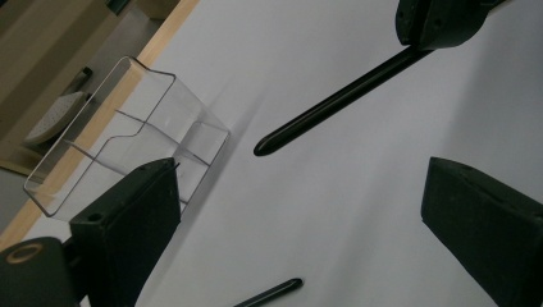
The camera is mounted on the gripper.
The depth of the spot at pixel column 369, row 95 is 23.9 cm.
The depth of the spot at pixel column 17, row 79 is 107.7 cm.
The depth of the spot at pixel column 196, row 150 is 25.2 cm.
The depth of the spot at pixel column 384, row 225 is 18.9 cm.
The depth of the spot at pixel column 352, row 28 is 28.2 cm.
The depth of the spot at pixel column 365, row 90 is 11.3 cm.
